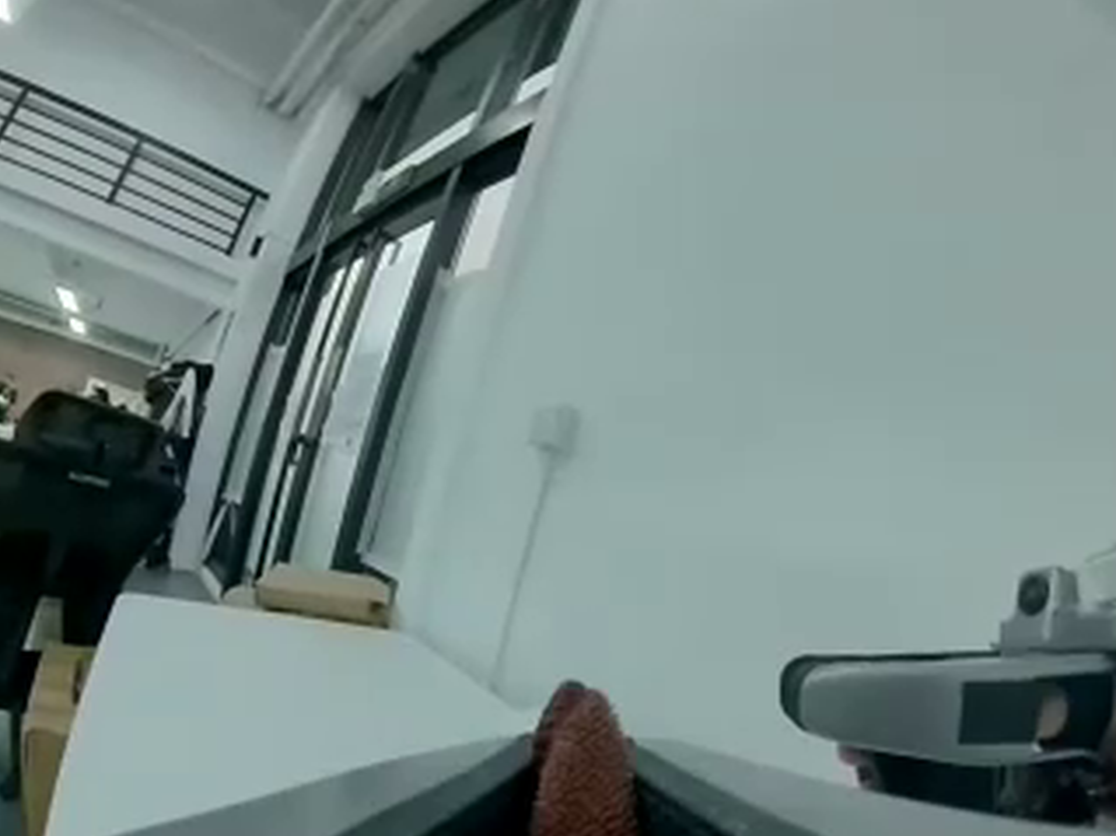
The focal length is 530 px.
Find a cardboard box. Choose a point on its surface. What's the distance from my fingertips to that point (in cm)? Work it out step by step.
Where the fingertips would meet: pixel (596, 728), depth ≈ 11.0 cm
Cardboard box: pixel (285, 589), depth ≈ 105.9 cm
Ahead = object depth - fingertip depth = 105.9 - 11.0 = 94.9 cm
Right of the fingertips ≈ -60.4 cm
Down from the fingertips ≈ 17.2 cm
Straight-line distance = √(ahead² + right² + down²) = √(94.9² + (-60.4)² + 17.2²) = 113.8 cm
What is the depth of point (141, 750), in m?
0.38
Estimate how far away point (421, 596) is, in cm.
115.7
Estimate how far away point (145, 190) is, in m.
3.40
